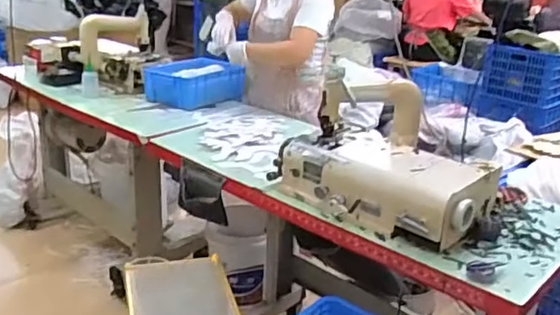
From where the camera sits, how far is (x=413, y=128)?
4.627ft

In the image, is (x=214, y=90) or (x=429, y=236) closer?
(x=429, y=236)

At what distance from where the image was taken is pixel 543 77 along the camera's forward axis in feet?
8.633

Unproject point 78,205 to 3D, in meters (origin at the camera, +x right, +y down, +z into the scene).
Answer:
(-0.881, 0.210, 2.514)

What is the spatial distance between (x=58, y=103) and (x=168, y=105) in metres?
0.518

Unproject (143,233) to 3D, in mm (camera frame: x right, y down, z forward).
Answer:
(-505, 282, 2126)

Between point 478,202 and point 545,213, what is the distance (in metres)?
0.234

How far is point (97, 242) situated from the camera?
8.073 feet

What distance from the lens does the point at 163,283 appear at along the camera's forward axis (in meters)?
1.450

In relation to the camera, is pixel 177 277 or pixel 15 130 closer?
pixel 177 277

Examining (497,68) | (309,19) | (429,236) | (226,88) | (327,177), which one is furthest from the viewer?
(497,68)

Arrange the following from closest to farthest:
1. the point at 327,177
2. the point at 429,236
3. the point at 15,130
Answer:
1. the point at 429,236
2. the point at 327,177
3. the point at 15,130

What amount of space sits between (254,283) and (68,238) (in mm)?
963

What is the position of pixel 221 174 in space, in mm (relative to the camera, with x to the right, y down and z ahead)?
(-156, 44, 1535)

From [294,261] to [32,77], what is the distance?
1.311m

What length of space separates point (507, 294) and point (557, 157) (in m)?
1.186

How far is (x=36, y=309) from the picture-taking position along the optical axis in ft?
7.229

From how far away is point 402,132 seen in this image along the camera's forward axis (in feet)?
4.685

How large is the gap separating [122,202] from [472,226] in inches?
60.12

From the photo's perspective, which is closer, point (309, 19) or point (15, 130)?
point (309, 19)

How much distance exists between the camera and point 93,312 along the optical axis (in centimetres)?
215.7

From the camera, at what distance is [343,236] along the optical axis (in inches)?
51.62

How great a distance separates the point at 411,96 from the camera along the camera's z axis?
1388mm
